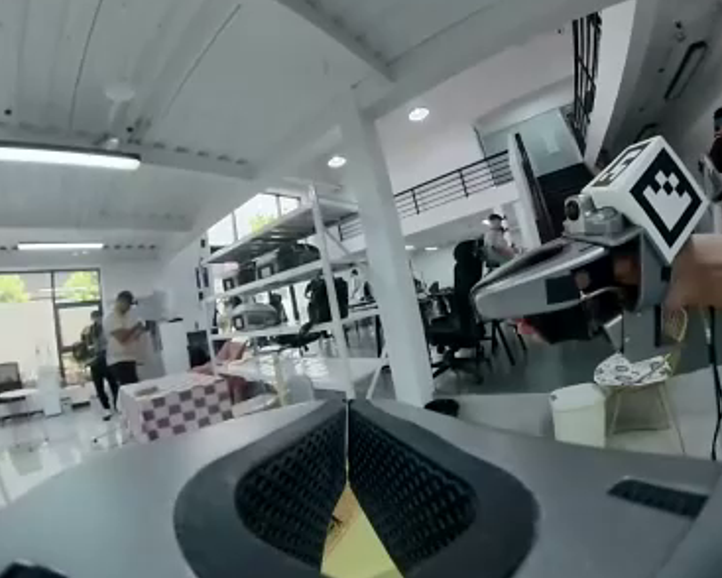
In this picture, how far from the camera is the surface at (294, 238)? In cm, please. 281.4 cm.
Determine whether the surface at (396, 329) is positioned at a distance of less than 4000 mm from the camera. Yes
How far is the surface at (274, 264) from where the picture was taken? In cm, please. That's 247.3 cm.
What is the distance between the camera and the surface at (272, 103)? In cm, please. About 215.5 cm from the camera.
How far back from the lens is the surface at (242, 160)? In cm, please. The surface at (242, 160) sits about 297.6 cm away.
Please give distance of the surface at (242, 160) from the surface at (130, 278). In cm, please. I get 368.3 cm.
